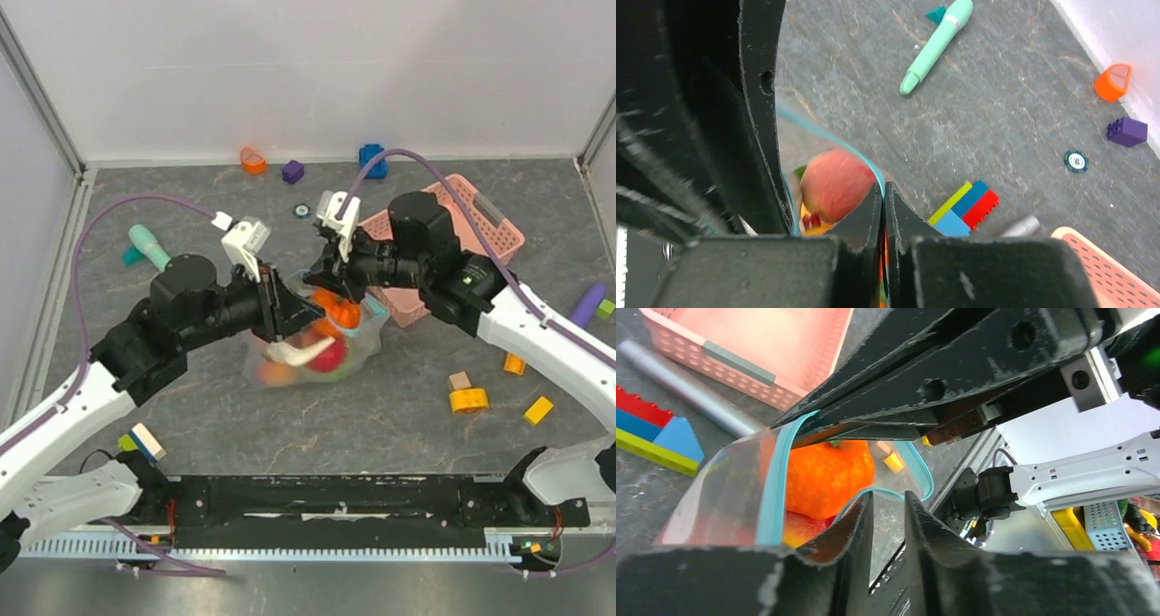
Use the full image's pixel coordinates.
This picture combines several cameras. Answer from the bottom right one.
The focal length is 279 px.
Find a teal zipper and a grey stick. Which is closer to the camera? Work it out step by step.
Teal zipper: at (773, 484), depth ≈ 10.0 cm
Grey stick: at (686, 388), depth ≈ 33.4 cm
Depths: 10.0 < 33.4
Closer: teal zipper
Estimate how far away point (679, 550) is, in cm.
3.6
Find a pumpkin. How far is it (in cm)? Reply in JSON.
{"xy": [821, 477], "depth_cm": 17.4}
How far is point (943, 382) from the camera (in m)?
0.097
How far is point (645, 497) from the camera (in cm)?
30.0
